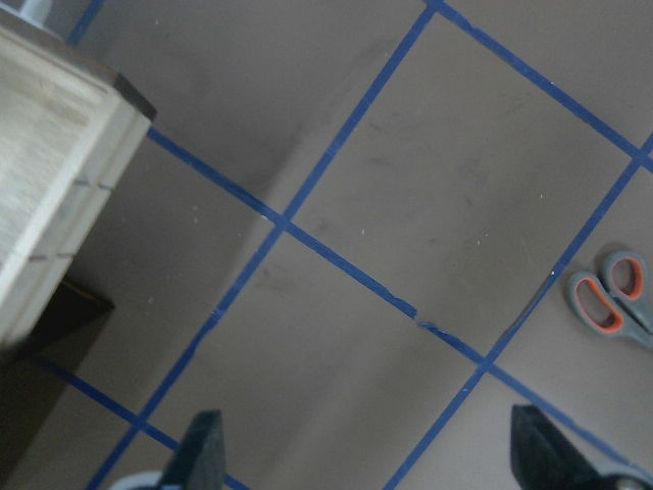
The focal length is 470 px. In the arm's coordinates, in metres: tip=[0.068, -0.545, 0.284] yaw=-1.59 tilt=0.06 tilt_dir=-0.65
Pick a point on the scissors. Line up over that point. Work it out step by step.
Scissors: at (612, 296)
Going straight down, the gripper lands at: (333, 292)
Gap right in the image ≈ 0.262 m
Gap up in the image ≈ -0.010 m
Image right, in the arm's axes = (cos(yaw), sin(yaw)) = (cos(-1.59), sin(-1.59)) = (-0.019, -1.000)
Image up, in the arm's axes = (-sin(yaw), cos(yaw)) = (1.000, -0.019)
Move = gap right * image right + gap up * image up = 0.262 * (-0.019, -1.000) + (-0.010) * (1.000, -0.019) = (-0.015, -0.262) m
Target = tip + move = (0.068, -0.545) + (-0.015, -0.262) = (0.053, -0.807) m
Length of the move = sqrt((-0.015)^2 + (-0.262)^2) = 0.262 m
Already lined up (within 0.02 m)? 0.262 >= 0.02, so no
